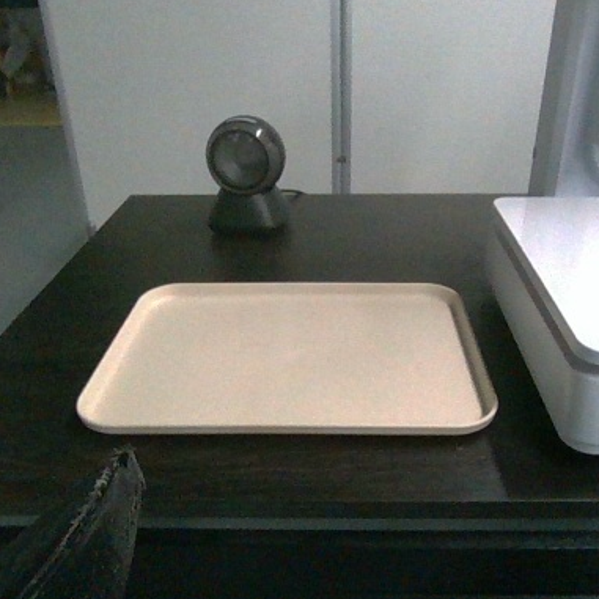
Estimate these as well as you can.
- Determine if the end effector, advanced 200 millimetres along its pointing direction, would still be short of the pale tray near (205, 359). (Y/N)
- Y
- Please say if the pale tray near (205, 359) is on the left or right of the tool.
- left
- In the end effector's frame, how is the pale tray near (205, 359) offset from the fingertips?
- left 119 millimetres; down 213 millimetres; forward 362 millimetres
